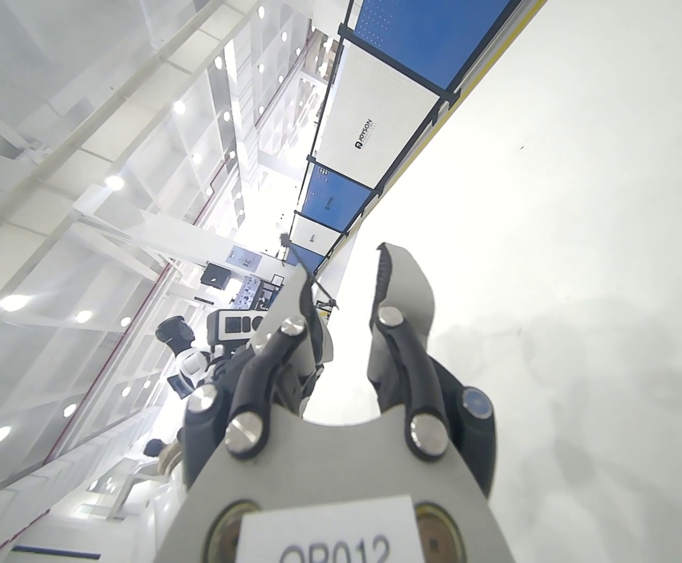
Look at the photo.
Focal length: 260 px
Please determine whether the spot at (x=264, y=220) is closer to the camera than the spot at (x=615, y=76). (yes/no)
No
Which of the spot at (x=88, y=483) or the spot at (x=270, y=34) is the shorter distance from the camera?
The spot at (x=88, y=483)
Kindly provide the distance between the spot at (x=615, y=76) and the spot at (x=582, y=39).
About 7.8 centimeters
What is the distance between the camera and the spot at (x=582, y=39)?
About 20.4 centimeters
